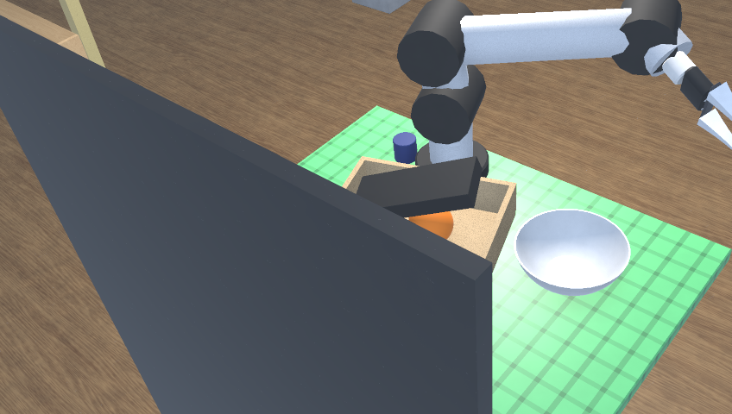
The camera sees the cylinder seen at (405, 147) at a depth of 1.48 m.
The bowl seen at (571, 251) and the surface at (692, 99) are 0.33 m apart.
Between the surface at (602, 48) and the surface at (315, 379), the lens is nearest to the surface at (315, 379).
